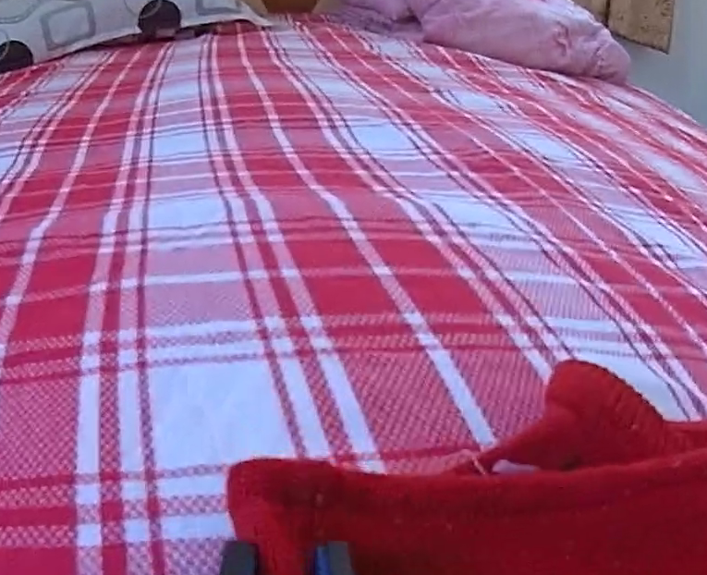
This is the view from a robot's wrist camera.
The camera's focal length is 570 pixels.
How far does the point at (317, 486) lie from the point of view of this shot? Answer in centimetres. Digits only.
12.5

Is it the case that the point at (558, 90) is closer to the camera than the point at (353, 415)? Answer yes or no.
no

Could you estimate how far the point at (96, 39) is from the camera? Answer in centimetres. Digits only.
86.0

What depth does the camera see the point at (386, 550) at? Answer in centimetres. Digits only.
12.2

Is the point at (264, 317) further back in the scene than the point at (196, 431)? Answer yes or no.
yes

Judging from the image, how far is the point at (353, 415) from the point at (317, 486)? Answer in centimetres. Digits only.
5.6

How far is the point at (558, 90) away from the point at (386, 550)? Answer in centimetres. Digits only.
85.9

